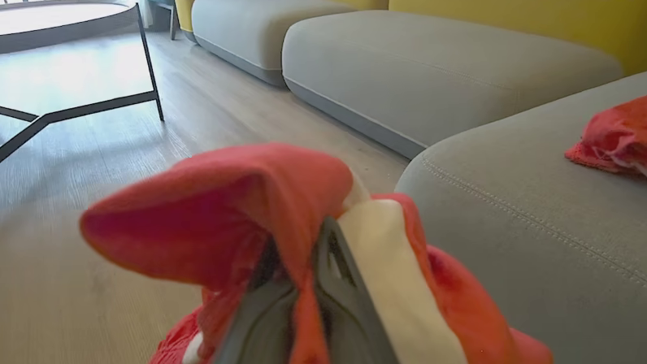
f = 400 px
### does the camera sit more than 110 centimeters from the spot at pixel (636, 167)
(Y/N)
N

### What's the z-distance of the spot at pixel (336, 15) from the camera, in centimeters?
166.8 centimeters

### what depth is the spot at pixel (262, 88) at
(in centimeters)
194.0 centimeters

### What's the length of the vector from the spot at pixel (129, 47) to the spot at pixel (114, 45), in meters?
0.162 meters

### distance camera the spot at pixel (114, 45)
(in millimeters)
2736 millimeters

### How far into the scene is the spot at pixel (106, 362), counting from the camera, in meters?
0.716 meters

